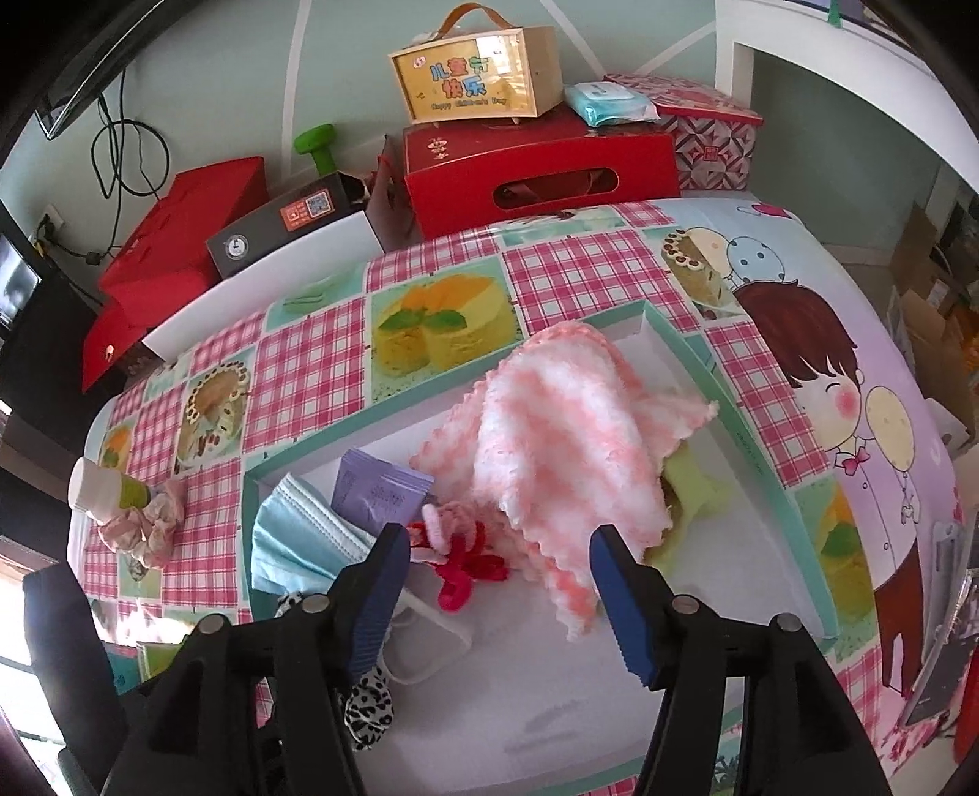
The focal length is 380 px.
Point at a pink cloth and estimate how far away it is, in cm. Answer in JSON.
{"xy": [558, 446], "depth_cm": 16.6}
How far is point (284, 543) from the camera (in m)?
0.171
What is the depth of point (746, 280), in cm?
24.2
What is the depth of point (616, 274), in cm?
26.7
